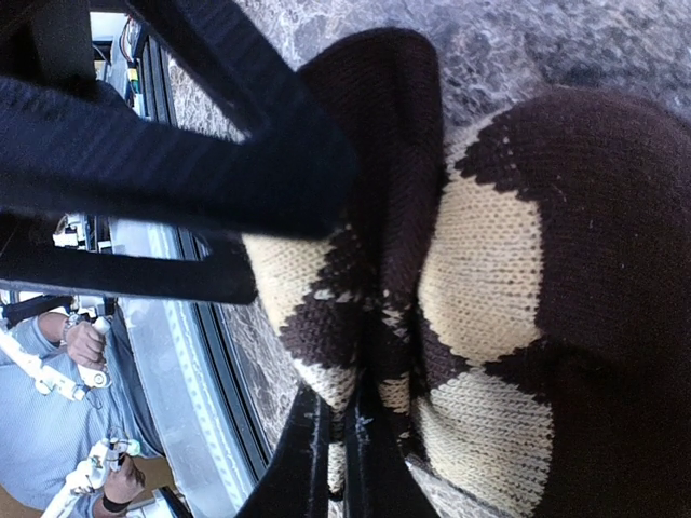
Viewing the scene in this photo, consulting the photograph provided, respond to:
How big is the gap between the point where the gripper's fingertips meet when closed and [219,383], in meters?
0.164

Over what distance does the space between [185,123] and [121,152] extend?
0.642 feet

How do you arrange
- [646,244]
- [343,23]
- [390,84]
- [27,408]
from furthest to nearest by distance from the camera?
[27,408], [343,23], [390,84], [646,244]

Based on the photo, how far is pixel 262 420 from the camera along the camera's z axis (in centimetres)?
17.3

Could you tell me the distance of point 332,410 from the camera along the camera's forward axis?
6.8 cm

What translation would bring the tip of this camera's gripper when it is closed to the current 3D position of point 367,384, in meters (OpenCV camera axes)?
(0.005, -0.005, -0.010)

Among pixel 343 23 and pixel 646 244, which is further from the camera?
pixel 343 23

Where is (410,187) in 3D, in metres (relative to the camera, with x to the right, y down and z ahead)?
(0.013, -0.013, 0.063)

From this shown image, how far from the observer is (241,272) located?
0.089 meters

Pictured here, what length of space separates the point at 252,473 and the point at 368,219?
0.209 meters

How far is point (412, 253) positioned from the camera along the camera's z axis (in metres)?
0.067

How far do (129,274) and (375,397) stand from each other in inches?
2.40

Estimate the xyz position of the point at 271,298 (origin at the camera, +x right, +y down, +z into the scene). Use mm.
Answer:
(-12, 8, 72)

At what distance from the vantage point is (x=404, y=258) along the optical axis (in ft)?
0.220

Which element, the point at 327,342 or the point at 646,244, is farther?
the point at 327,342

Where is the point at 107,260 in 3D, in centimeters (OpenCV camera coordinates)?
(-5.3, 0.0, 7.6)

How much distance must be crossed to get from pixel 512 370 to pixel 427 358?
19mm

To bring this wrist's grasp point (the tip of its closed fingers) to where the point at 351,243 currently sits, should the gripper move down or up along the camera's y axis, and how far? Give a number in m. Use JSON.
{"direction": "up", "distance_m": 0.033}

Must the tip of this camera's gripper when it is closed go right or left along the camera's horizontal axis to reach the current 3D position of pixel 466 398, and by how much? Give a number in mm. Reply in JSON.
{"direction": "right", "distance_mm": 24}

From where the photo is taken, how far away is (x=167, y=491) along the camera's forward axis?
0.747m

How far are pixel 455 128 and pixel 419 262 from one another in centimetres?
3.0

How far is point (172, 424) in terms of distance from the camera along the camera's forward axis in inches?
15.29

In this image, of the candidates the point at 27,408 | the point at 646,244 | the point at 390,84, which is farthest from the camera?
the point at 27,408

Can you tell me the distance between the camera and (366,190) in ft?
0.205

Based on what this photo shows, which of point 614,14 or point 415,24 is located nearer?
point 614,14

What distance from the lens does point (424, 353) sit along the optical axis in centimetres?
7.2

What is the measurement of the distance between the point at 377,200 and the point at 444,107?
2.9 cm
